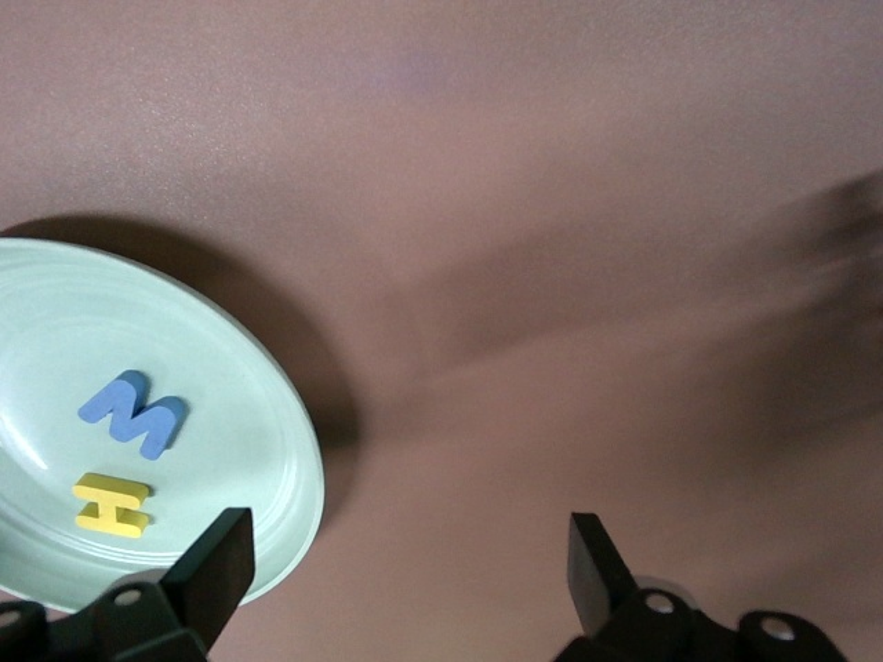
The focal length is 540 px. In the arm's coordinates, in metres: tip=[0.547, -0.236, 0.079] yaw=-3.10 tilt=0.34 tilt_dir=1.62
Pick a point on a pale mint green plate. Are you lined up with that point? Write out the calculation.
Pale mint green plate: pixel (87, 316)
Going straight down, the gripper lands at: (421, 396)
Gap right in the image ≈ -0.136 m
Gap up in the image ≈ 0.044 m
Image right, in the arm's axes = (cos(yaw), sin(yaw)) = (cos(-3.10), sin(-3.10)) = (-0.999, -0.042)
Image up, in the arm's axes = (-sin(yaw), cos(yaw)) = (0.042, -0.999)
Move = gap right * image right + gap up * image up = -0.136 * (-0.999, -0.042) + 0.044 * (0.042, -0.999) = (0.138, -0.038) m
Goal = tip + move = (0.547, -0.236) + (0.138, -0.038) = (0.685, -0.274) m
Distance to move = sqrt(0.138^2 + (-0.038)^2) = 0.143 m
Lined up (within 0.02 m)? 0.143 >= 0.02, so no
